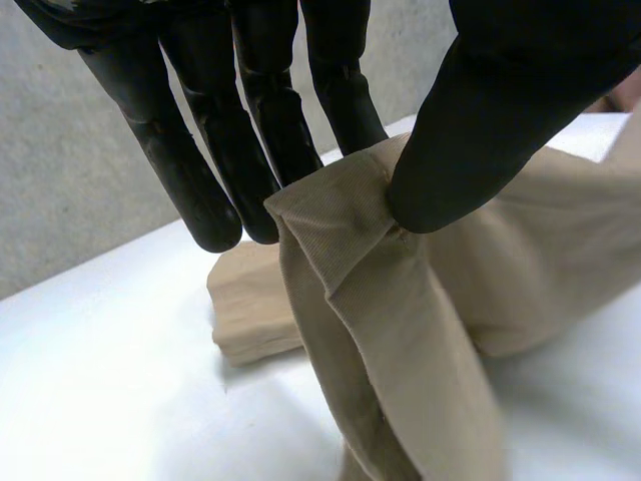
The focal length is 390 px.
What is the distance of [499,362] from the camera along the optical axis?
300 mm

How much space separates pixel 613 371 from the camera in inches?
10.70

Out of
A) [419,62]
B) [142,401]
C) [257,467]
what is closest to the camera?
[257,467]

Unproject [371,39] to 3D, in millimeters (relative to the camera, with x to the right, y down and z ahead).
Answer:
(119, -492, 941)

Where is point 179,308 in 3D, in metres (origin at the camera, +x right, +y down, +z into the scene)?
(-0.177, 0.080, 0.490)

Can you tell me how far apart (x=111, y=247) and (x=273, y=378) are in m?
0.534

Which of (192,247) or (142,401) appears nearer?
(142,401)

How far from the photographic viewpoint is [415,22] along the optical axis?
1.002m

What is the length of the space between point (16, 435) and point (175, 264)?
0.294m

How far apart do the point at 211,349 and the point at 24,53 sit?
55.9 cm

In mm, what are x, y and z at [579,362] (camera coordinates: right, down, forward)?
(190, 87, 288)

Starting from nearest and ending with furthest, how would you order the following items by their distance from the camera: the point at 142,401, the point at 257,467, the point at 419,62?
the point at 257,467 < the point at 142,401 < the point at 419,62

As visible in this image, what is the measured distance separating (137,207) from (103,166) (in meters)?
0.093

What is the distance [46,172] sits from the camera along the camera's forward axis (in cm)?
65.0

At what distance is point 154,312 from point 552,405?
0.434 meters

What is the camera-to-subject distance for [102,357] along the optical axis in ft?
1.430

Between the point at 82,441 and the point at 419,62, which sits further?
the point at 419,62

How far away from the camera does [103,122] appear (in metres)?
0.677

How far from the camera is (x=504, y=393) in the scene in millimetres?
278

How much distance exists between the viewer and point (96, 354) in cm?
44.2

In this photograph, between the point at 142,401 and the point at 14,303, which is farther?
the point at 14,303

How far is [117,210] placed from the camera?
72.5 centimetres

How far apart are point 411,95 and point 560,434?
970 millimetres
